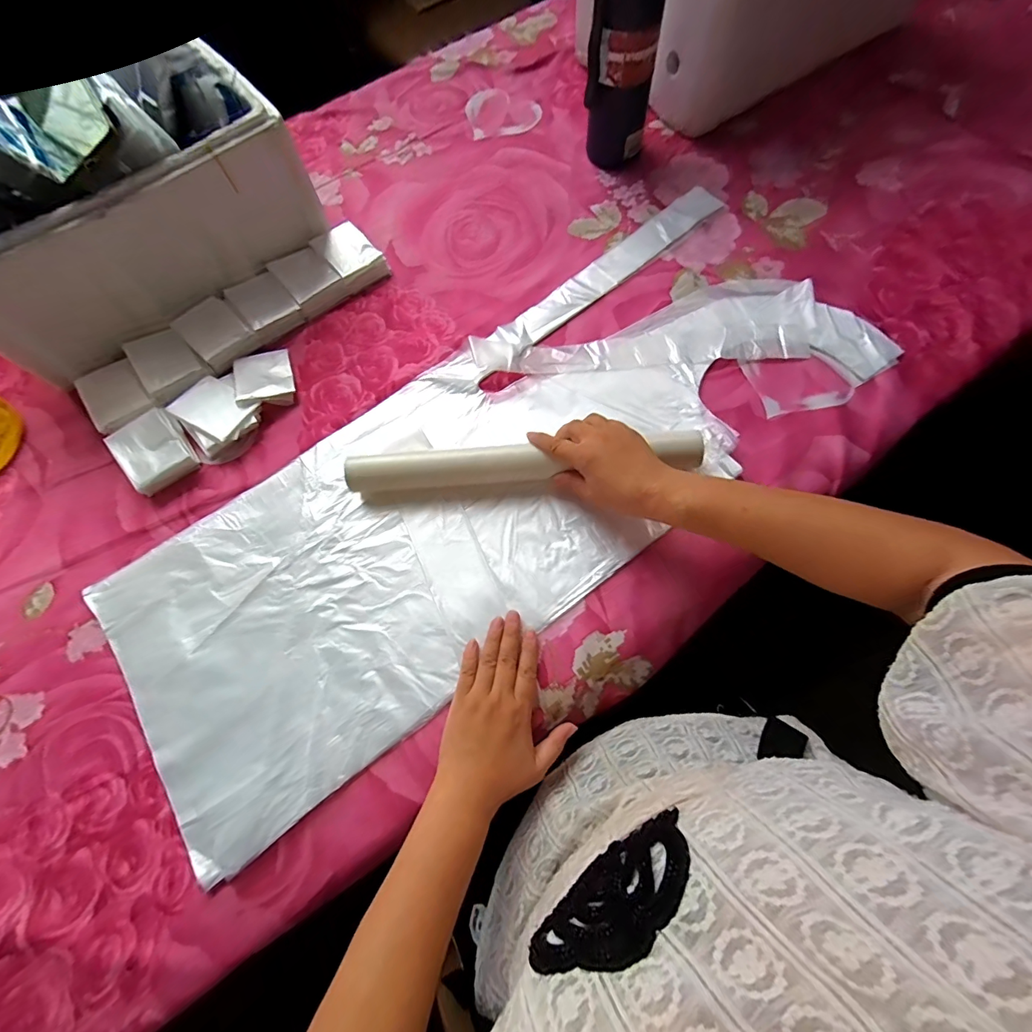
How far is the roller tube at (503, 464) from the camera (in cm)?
45.4
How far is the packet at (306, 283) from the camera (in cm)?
59.0
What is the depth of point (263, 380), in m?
0.536
